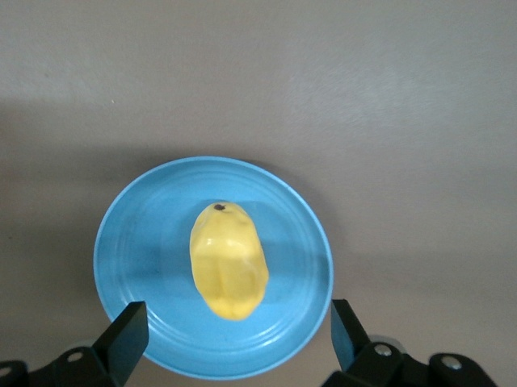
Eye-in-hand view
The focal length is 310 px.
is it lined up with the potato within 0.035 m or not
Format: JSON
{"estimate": true}
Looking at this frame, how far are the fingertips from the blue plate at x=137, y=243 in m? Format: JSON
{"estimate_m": 0.144}
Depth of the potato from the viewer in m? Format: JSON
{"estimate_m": 0.209}
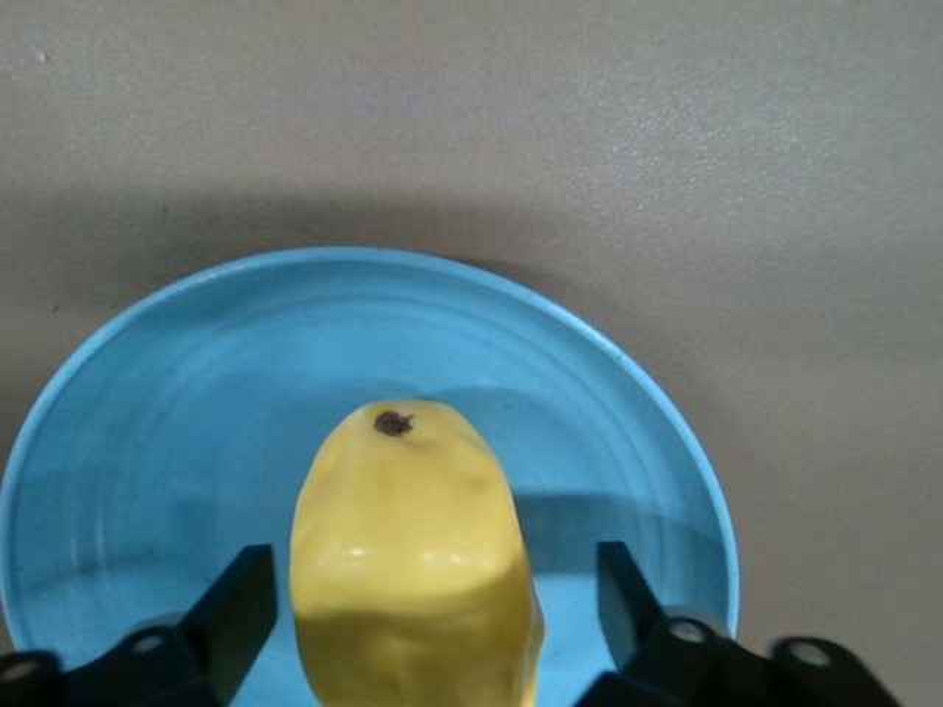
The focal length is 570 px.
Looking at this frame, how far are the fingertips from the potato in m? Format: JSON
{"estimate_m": 0.066}
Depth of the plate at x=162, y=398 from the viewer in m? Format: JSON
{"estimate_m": 0.155}
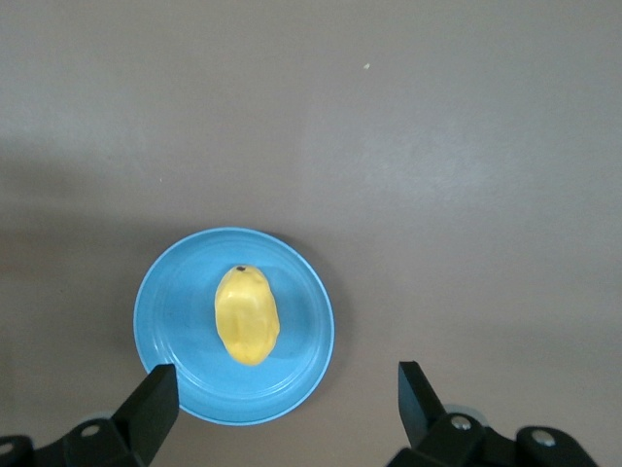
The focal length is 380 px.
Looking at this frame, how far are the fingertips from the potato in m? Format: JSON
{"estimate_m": 0.162}
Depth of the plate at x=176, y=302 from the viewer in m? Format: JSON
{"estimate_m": 0.382}
